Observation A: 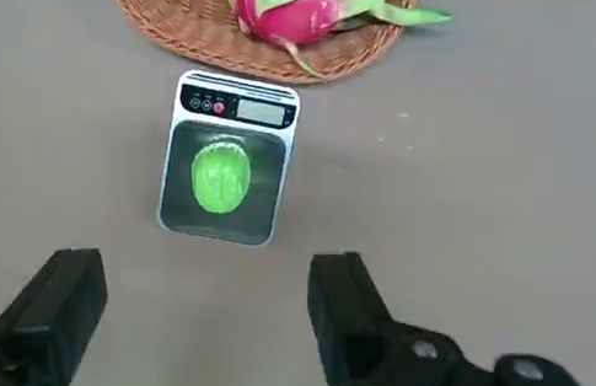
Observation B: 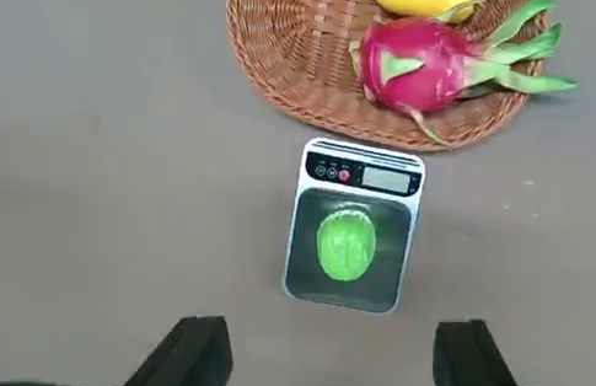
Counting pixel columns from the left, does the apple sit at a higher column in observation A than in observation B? No
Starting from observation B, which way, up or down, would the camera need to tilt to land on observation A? Down
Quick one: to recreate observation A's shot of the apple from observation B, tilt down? Yes
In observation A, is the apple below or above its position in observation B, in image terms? Above
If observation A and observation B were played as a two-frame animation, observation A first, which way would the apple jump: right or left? Right
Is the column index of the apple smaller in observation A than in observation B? Yes
